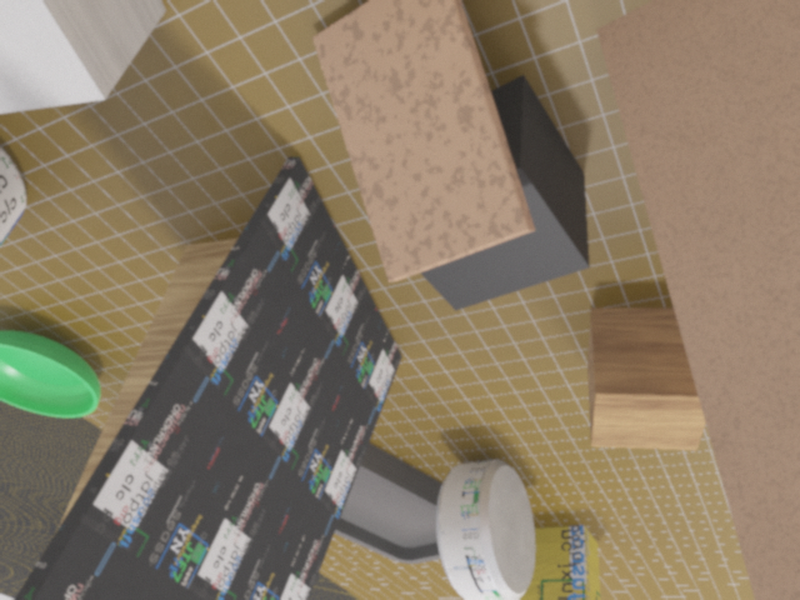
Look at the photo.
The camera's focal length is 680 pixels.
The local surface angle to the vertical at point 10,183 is 0 deg.
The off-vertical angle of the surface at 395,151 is 43 deg.
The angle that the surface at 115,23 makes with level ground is 90 deg.
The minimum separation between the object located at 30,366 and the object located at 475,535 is 8.6 inches.
